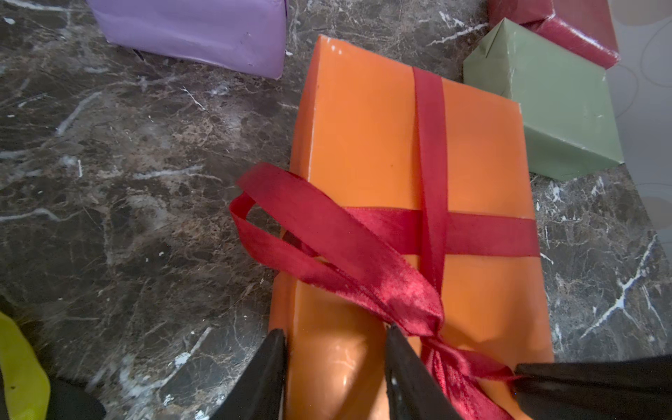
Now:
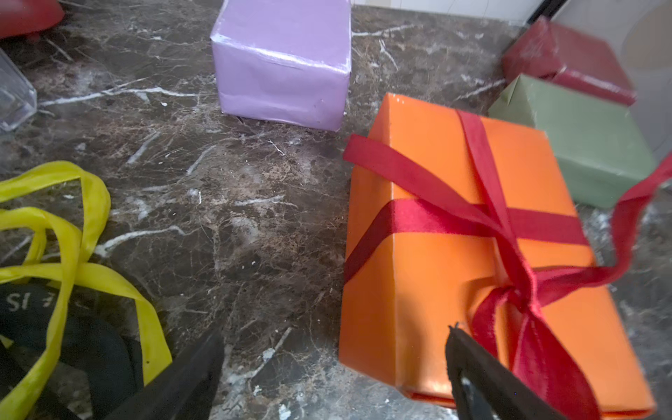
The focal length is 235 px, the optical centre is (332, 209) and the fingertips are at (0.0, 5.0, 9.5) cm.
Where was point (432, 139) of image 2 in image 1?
[374, 109]
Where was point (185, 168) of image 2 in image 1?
[53, 126]
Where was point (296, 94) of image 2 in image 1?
[212, 23]
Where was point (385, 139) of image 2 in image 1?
[310, 109]
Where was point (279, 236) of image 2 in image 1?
[196, 219]
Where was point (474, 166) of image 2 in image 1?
[417, 153]
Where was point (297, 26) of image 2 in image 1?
out of view
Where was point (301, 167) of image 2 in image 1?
[228, 127]
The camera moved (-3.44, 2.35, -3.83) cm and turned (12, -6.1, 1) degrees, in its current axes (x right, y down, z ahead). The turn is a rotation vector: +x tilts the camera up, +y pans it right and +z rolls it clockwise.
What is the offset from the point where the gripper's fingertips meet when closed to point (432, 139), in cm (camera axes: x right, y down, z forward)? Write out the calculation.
In image 1: (374, 109)
Lens distortion: small
Corrected for the turn = (374, 109) rotated by (-12, 6.1, -1) degrees = (396, 161)
Parallax in x = 396 - 432 = -36 px
Pixels from centre = 396 - 332 = 64 px
Depth = (focal length * move right - pixels from centre * move ahead) / parallax = (235 * (-3.44) - 64 * (-3.83)) / (-36) = (-808.4 - (-245.12)) / (-36) = -563.28 / (-36) = 15.6 cm
Right of the camera ≈ 6.6 cm
Down from the camera ≈ -4.4 cm
Offset = (right, down, depth) - fingertips = (6.6, -4.4, 15.6) - (0.0, 5.0, 9.5) = (6.6, -9.4, 6.1) cm
Would closing now pinch that exact spot? no
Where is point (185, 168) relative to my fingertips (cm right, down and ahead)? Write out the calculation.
In image 1: (53, 126)
Lens distortion: small
Corrected for the turn = (53, 126) rotated by (-12, 6.1, -1) degrees = (116, 188)
Parallax in x = 116 - 185 = -69 px
Pixels from centre = 116 - 332 = -216 px
Depth = (focal length * move right - pixels from centre * move ahead) / parallax = (235 * (-3.44) - (-216) * (-3.83)) / (-69) = (-808.4 - 827.28) / (-69) = -1635.68 / (-69) = 23.7 cm
Right of the camera ≈ -14.8 cm
Down from the camera ≈ -3.9 cm
Offset = (right, down, depth) - fingertips = (-14.8, -3.9, 23.7) - (0.0, 5.0, 9.5) = (-14.8, -8.9, 14.2) cm
Would closing now pinch that exact spot? no
